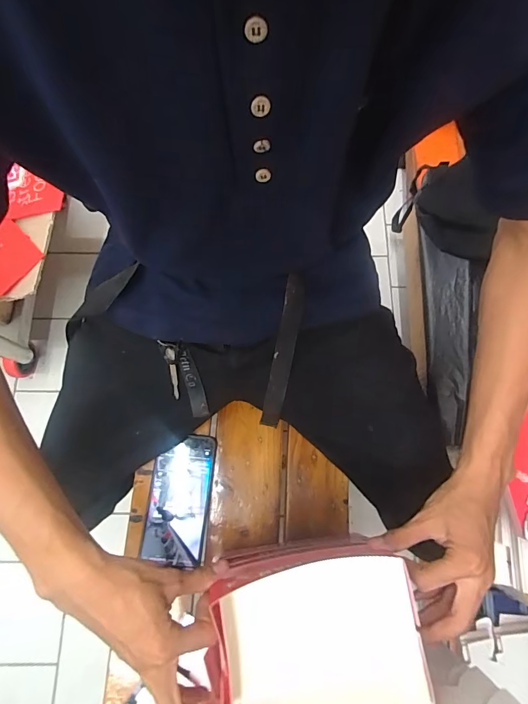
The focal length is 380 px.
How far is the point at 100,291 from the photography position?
42.6 centimetres

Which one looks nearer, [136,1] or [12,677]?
[136,1]

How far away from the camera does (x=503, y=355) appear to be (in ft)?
1.204

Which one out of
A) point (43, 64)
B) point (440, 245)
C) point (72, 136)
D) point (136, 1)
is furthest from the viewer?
point (440, 245)

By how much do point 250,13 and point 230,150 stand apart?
0.076 meters

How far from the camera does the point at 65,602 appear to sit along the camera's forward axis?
11.90 inches

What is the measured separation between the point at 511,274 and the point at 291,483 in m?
0.359

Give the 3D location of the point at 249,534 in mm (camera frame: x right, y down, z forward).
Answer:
(-19, 242, 501)

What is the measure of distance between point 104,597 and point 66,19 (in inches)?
14.78

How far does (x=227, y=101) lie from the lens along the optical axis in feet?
0.691

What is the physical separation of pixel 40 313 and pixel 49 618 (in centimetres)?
72.9

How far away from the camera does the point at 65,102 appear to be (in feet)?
0.687

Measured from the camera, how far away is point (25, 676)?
2.701 feet

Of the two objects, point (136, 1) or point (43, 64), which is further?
point (43, 64)

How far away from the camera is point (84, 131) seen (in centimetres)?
22.7

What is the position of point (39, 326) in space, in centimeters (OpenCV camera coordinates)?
(-59.8, -6.7, 100.5)

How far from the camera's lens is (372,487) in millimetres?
496

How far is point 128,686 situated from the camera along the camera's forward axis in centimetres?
44.2

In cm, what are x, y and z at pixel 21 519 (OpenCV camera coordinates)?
(-19.1, 13.2, 29.8)

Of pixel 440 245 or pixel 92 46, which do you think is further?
pixel 440 245

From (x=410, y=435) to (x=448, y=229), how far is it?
50.3 cm

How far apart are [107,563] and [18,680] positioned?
0.837m

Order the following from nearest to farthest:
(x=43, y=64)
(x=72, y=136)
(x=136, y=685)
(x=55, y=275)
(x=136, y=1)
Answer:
(x=136, y=1) < (x=43, y=64) < (x=72, y=136) < (x=136, y=685) < (x=55, y=275)
